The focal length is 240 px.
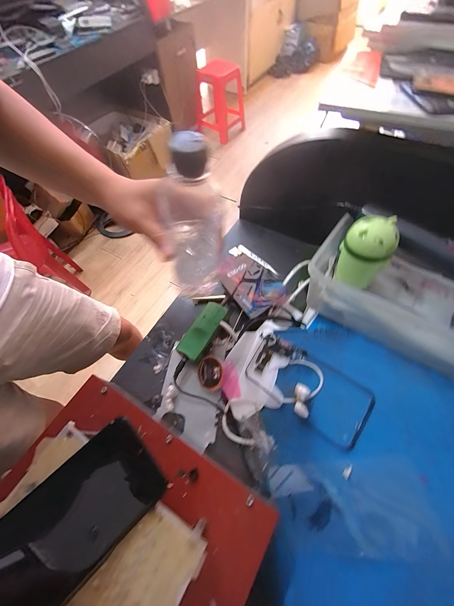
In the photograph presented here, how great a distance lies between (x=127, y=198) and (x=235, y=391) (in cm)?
28.3

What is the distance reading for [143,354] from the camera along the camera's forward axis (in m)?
0.401

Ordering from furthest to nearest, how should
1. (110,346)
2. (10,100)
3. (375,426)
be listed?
(110,346) > (10,100) > (375,426)

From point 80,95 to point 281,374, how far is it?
2.489 m

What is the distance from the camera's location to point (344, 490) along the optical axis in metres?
0.253

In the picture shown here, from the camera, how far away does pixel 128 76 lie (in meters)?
1.666

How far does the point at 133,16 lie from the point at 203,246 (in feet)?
6.635

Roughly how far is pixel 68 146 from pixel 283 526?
53.2 cm

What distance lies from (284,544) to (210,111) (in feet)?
8.596

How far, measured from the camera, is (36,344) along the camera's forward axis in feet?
1.581

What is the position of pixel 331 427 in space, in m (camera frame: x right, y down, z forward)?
(0.121, 0.144, 0.279)

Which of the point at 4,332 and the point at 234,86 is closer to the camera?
the point at 4,332

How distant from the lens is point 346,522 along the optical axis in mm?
242

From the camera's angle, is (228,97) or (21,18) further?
(228,97)

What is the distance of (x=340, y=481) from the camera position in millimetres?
257

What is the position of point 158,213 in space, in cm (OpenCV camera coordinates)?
(-7.9, -10.3, 27.8)

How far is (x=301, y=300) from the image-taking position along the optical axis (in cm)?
42.6

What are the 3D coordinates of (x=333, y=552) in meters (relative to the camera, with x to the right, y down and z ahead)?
(0.104, 0.245, 0.237)

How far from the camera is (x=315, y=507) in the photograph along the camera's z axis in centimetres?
26.3

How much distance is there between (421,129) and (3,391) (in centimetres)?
80.2

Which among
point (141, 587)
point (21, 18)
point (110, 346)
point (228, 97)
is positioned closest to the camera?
point (141, 587)

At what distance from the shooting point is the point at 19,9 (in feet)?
3.921

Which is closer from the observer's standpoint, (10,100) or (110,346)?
(10,100)
